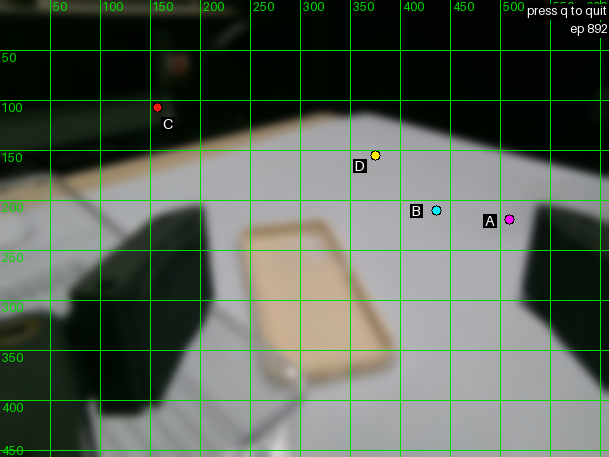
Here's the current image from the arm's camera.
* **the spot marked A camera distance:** 42.1 centimetres
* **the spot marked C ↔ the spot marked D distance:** 152.9 centimetres
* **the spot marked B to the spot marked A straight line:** 7.7 centimetres
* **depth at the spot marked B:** 43.1 centimetres
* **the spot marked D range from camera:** 56.7 centimetres
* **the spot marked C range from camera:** 184.1 centimetres
